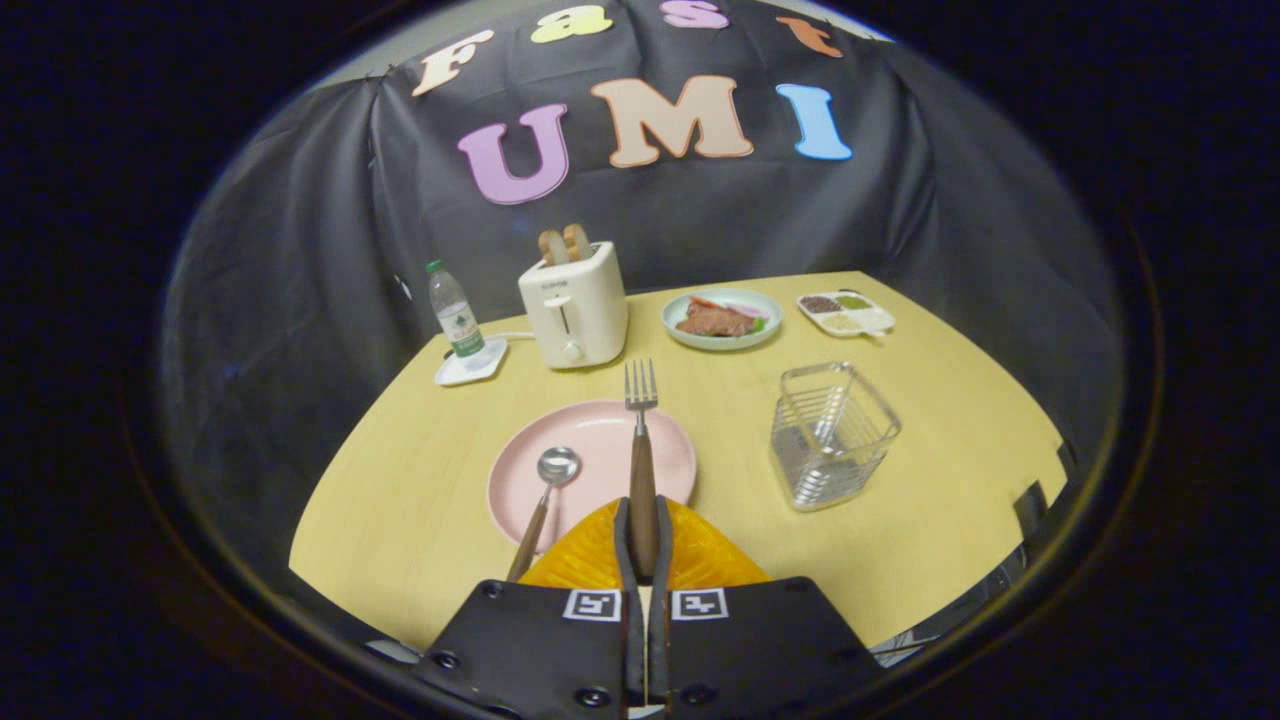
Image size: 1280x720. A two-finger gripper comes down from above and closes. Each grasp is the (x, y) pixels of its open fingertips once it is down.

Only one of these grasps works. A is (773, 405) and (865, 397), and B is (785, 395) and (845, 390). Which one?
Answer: A

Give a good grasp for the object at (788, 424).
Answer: [[774, 407], [866, 399]]

